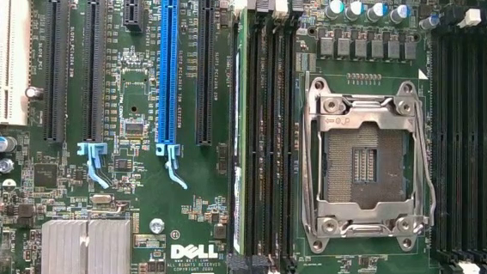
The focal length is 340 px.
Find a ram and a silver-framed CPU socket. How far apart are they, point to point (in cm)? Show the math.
Ram: pixel (237, 127), depth ≈ 18.2 cm
Silver-framed CPU socket: pixel (365, 158), depth ≈ 20.2 cm
Gap across the image ≈ 7.9 cm
Depth gap = 20.2 - 18.2 = 2.0 cm
Distance = √(gap across the image² + depth gap²) = √(7.9² + 2.0²) = 8.1 cm
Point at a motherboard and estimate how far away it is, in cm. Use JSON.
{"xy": [181, 212], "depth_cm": 19.4}
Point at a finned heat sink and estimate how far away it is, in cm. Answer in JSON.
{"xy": [85, 261], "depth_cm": 18.1}
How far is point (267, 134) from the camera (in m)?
0.196
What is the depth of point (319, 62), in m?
0.203
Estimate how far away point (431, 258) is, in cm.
20.7
